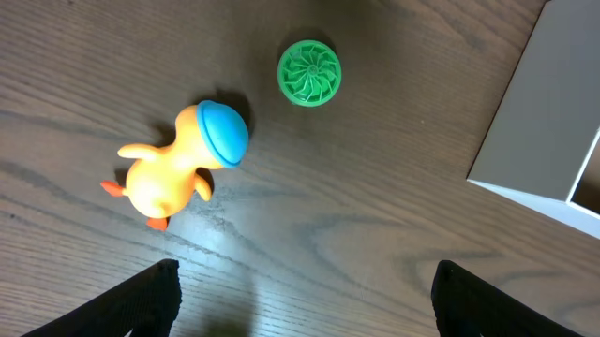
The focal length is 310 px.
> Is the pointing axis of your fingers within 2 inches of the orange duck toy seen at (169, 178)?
No.
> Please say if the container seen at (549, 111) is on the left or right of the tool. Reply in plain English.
For alignment with the container seen at (549, 111), the direction of travel is right.
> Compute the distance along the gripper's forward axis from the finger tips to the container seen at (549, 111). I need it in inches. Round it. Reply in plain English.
Depth-wise, along the approach, the container seen at (549, 111) lies in front of the fingers by 6 inches.
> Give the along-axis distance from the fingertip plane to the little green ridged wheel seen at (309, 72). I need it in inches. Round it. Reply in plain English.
Measured along the approach axis, the fingertips are short of the little green ridged wheel seen at (309, 72) by 7 inches.
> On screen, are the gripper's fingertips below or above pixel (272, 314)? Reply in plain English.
The gripper's fingertips appear above pixel (272, 314) in the picture.
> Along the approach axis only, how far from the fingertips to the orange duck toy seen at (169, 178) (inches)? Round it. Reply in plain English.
Counting only the direction the gripper points, the orange duck toy seen at (169, 178) is ahead of the jaw tips by 5 inches.
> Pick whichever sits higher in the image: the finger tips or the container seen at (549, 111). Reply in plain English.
In the image, the container seen at (549, 111) appears higher than the finger tips.
